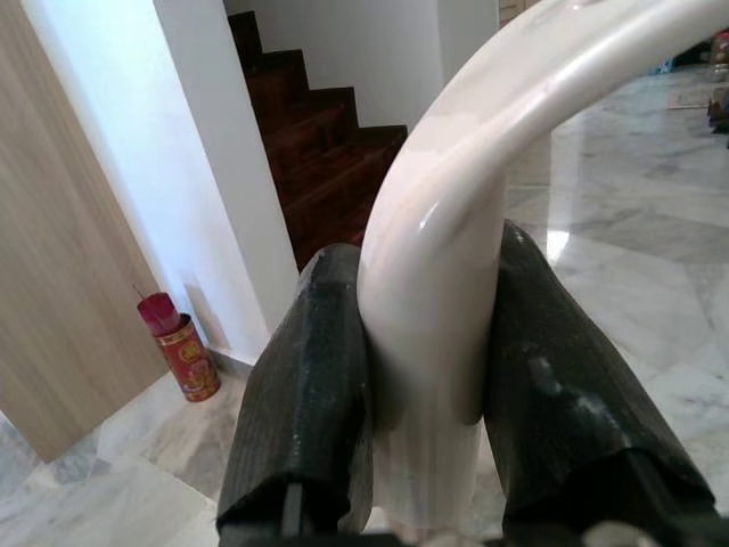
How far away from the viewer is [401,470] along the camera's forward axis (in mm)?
84

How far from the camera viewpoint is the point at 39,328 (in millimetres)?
1049

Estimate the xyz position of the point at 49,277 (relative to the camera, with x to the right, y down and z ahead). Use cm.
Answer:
(-72.2, 2.7, 104.9)

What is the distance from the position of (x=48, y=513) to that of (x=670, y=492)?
4.174 ft

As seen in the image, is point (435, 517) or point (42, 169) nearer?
point (435, 517)

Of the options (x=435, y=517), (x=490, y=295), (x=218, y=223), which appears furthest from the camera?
(x=218, y=223)

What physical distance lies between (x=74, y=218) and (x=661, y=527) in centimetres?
124.3

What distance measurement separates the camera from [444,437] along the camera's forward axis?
0.078 m

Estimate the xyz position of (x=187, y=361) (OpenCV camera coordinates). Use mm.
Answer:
(-444, 239, 1145)

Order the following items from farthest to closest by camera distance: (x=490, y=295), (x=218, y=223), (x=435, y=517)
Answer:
(x=218, y=223)
(x=435, y=517)
(x=490, y=295)

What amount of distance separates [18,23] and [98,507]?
101.0 centimetres

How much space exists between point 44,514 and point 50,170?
2.445 feet

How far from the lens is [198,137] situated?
0.838 m

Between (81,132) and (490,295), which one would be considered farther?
(81,132)

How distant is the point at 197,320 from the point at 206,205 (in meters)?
0.434

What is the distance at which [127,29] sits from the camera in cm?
80.0

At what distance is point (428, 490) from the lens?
8.8 cm

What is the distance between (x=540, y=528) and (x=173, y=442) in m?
1.190

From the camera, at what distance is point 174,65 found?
31.08 inches

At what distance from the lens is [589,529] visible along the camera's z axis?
82 millimetres

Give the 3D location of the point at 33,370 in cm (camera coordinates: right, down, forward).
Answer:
(-76.4, 24.2, 105.6)

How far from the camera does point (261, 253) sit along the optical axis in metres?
0.992
